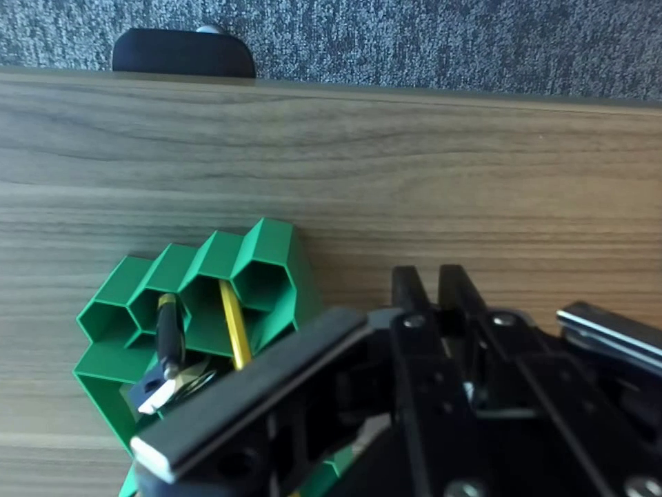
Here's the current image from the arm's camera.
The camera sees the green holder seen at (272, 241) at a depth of 22.8 cm.
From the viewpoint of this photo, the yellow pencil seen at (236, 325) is 21.5 cm away.
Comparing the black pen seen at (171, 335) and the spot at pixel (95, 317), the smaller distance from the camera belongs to the black pen seen at (171, 335).
